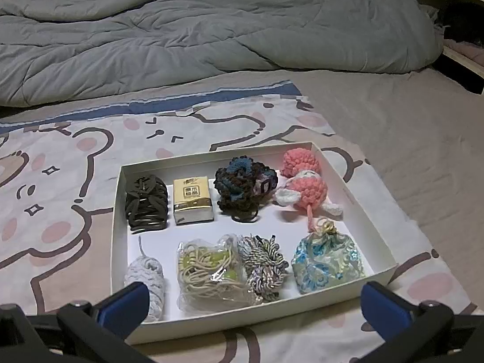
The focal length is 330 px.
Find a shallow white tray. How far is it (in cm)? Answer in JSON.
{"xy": [286, 224], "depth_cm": 46.8}
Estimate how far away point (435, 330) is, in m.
0.071
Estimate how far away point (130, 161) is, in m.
0.564
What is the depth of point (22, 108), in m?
0.740
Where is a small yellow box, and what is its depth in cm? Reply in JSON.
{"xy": [190, 192], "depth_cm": 46.9}
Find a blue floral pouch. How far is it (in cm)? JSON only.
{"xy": [328, 258], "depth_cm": 39.6}
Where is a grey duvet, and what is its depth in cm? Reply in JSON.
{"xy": [35, 48], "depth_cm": 71.6}
